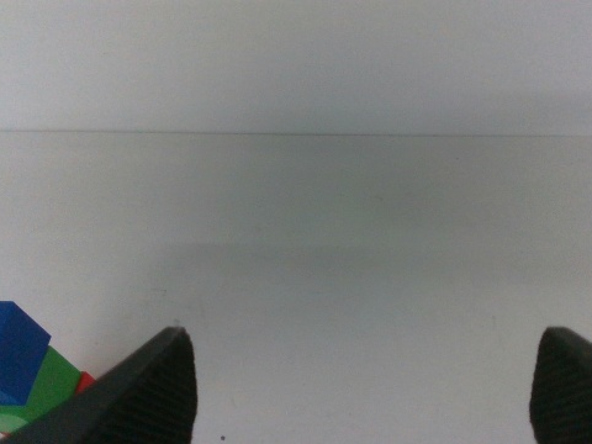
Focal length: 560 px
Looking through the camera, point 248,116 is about 0.66 meters away.
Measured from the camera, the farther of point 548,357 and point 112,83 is point 112,83.
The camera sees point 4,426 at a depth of 0.41 meters.
